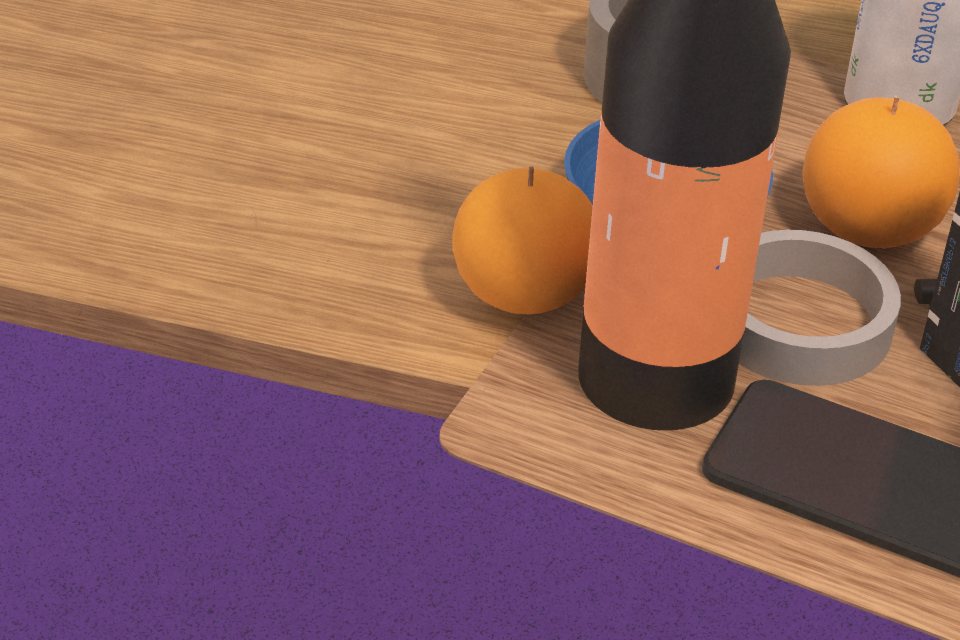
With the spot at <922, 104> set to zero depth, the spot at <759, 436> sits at -193 mm.
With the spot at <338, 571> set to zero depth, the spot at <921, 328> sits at -1005 mm.
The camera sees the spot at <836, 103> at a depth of 1047 mm.
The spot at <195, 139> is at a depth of 1001 mm.
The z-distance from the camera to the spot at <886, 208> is 895 mm.
